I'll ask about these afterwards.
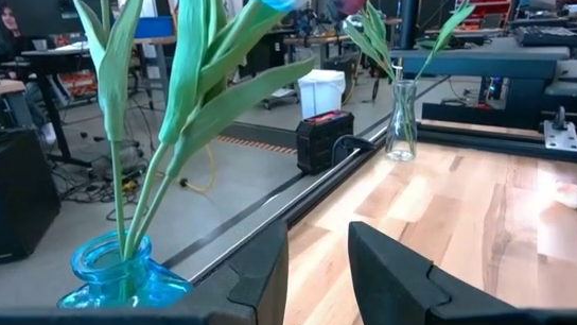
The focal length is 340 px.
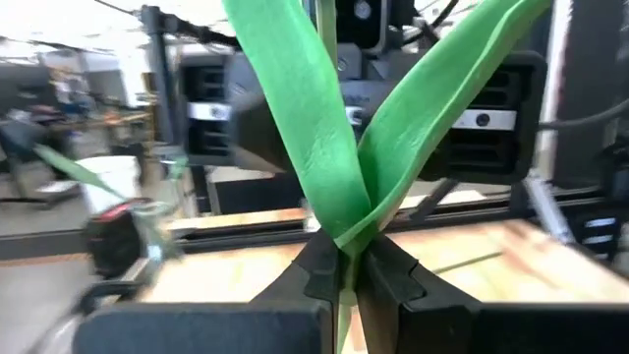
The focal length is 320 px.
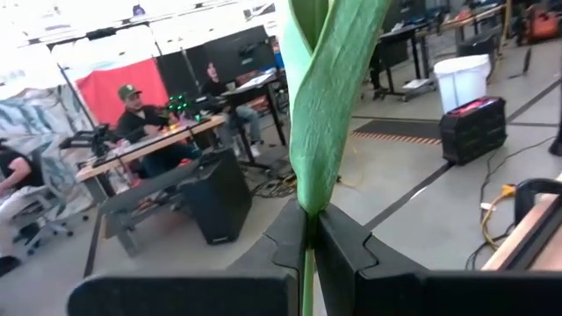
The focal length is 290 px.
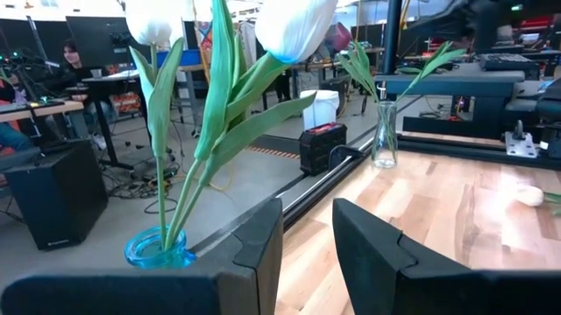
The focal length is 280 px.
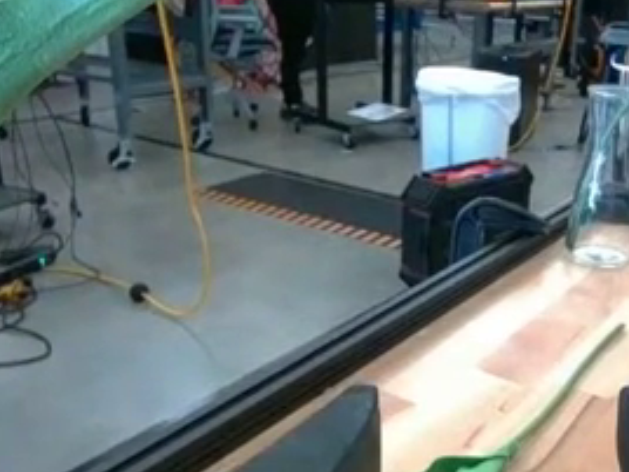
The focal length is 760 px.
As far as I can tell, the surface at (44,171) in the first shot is 212.1 cm from the camera.
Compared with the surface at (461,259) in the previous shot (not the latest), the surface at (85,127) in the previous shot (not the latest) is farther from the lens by 196.6 cm.
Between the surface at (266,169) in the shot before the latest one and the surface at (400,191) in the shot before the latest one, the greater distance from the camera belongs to the surface at (266,169) in the shot before the latest one.
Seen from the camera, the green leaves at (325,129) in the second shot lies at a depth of 8.2 cm.
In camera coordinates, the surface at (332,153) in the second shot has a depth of 8.3 cm.
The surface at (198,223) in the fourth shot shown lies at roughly 200.0 cm from the camera.
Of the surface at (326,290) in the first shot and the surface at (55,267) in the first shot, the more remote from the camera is the surface at (55,267) in the first shot.
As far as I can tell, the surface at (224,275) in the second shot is 53.7 cm from the camera.
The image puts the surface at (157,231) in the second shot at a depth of 47.8 cm.
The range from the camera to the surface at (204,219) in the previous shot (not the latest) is 204.4 cm.
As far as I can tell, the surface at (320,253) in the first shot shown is 40.1 cm from the camera.
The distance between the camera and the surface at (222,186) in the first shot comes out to 252.2 cm.
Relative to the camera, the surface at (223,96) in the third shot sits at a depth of 298.2 cm.
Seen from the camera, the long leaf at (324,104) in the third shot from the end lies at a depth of 8.0 cm.
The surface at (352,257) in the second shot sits 8.9 cm from the camera.
